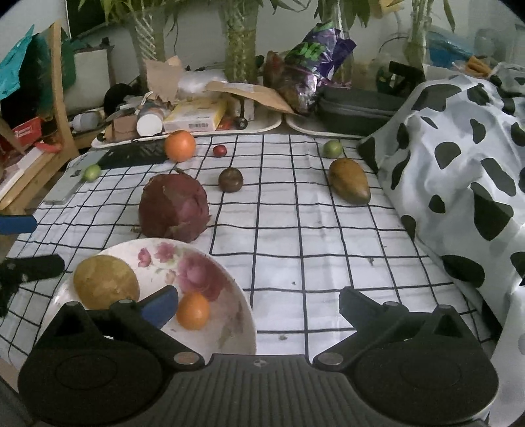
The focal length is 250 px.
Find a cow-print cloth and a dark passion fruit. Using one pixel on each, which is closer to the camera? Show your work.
Cow-print cloth: at (459, 157), depth ≈ 24.3 cm
Dark passion fruit: at (230, 179), depth ≈ 30.6 cm
Compare the depths: 24.3 < 30.6
Answer: cow-print cloth
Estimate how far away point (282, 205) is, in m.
0.293
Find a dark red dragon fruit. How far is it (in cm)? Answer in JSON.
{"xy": [173, 206], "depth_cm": 21.0}
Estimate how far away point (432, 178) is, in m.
0.253
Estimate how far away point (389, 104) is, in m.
0.360
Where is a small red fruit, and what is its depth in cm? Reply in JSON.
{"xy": [220, 150], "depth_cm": 36.9}
